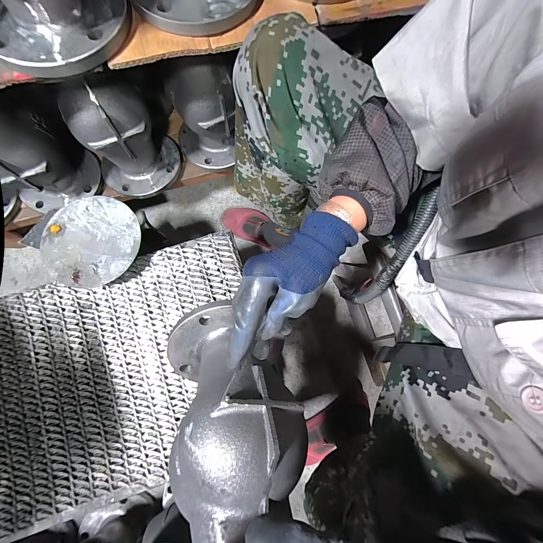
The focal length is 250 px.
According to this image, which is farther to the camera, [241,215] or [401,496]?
[241,215]

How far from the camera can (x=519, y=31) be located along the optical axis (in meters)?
0.160

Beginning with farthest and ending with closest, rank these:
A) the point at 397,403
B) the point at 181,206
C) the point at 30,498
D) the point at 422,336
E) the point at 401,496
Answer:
the point at 181,206
the point at 30,498
the point at 422,336
the point at 397,403
the point at 401,496

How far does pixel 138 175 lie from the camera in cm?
55.4

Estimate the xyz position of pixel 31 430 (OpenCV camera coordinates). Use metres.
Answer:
(-0.397, 0.263, 0.422)

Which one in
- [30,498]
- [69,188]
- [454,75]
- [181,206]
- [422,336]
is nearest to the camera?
[454,75]

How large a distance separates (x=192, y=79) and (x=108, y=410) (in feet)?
1.856

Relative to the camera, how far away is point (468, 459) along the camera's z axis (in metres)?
0.247

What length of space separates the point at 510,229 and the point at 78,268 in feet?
1.854

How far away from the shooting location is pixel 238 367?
9.67 inches

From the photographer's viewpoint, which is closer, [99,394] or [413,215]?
[413,215]

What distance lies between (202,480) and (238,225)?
538mm

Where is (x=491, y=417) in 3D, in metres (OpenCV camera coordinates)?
(0.227, 0.150, 0.263)

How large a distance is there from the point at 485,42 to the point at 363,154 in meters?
0.106

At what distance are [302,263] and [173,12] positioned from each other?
1.114 ft

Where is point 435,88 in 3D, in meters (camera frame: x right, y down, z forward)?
(0.133, -0.148, 0.206)

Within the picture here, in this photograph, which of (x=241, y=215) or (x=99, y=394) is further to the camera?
(x=241, y=215)

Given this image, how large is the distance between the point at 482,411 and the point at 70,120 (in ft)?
2.207

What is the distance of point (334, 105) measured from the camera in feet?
0.983

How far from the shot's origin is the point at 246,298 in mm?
237

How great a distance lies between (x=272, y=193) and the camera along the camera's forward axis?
0.460 metres

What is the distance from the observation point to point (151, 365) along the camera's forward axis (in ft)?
1.484

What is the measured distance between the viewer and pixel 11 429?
16.48 inches
